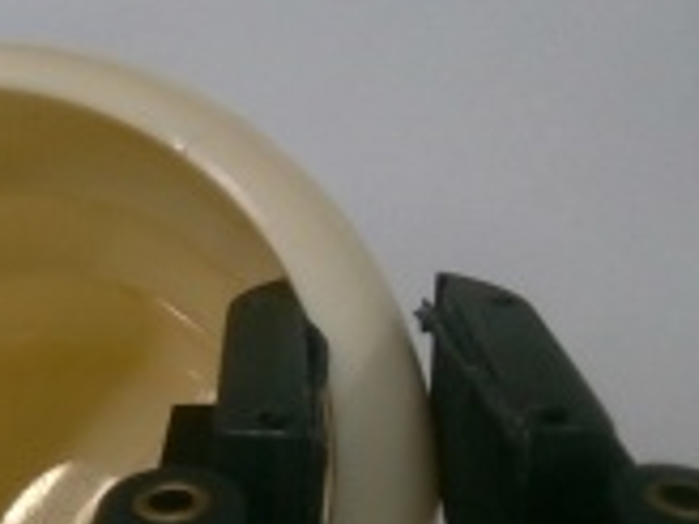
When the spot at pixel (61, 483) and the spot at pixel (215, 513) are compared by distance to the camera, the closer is the spot at pixel (215, 513).
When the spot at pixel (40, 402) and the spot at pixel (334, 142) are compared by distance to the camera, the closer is the spot at pixel (40, 402).
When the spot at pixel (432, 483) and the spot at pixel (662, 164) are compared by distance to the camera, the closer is the spot at pixel (432, 483).
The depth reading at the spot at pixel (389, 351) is 9.4 centimetres.
